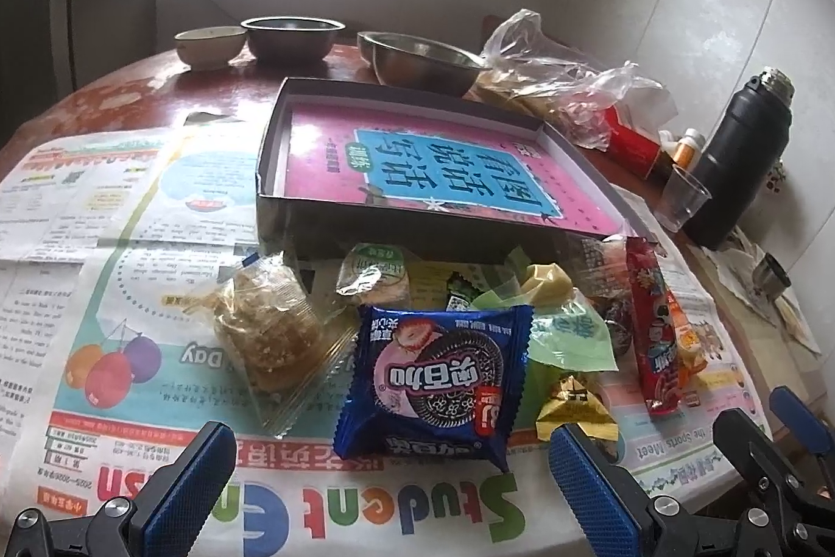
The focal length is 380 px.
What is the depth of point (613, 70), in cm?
33.3
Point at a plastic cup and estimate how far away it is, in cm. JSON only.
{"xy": [683, 195], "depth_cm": 34.8}
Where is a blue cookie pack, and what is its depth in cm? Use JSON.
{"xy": [435, 385], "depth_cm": 14.0}
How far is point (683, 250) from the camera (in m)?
0.360
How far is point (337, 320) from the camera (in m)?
0.161
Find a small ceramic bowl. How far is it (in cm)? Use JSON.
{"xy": [209, 47], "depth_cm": 36.7}
